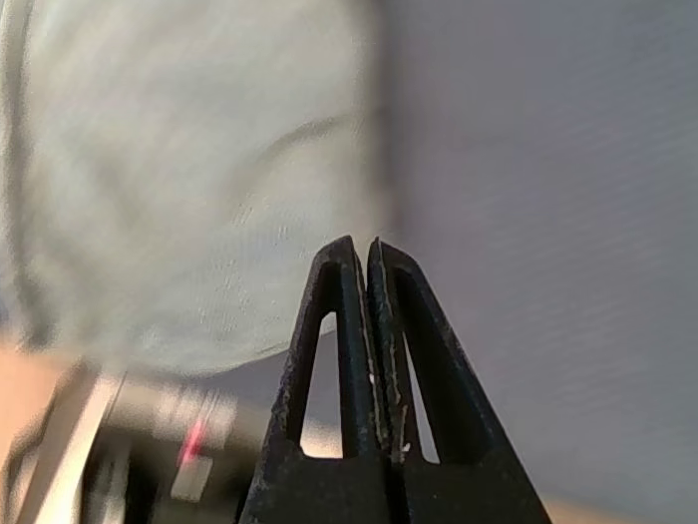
By my estimate, the shorts at (163, 138) are sixteen inches from the camera.
The spot at pixel (504, 309) lies at roughly fifteen inches from the camera.
From where the picture was taken, the spot at pixel (348, 88) is about fifteen inches away.
Relative to the camera, the spot at pixel (372, 151) sits at a depth of fifteen inches.
distance from the spot at pixel (504, 309) to the shorts at (163, 138) is roughly nine inches
Looking through the camera, the spot at pixel (113, 45) is about sixteen inches away.
The z-distance from the camera to the spot at pixel (613, 257) is fourteen inches.
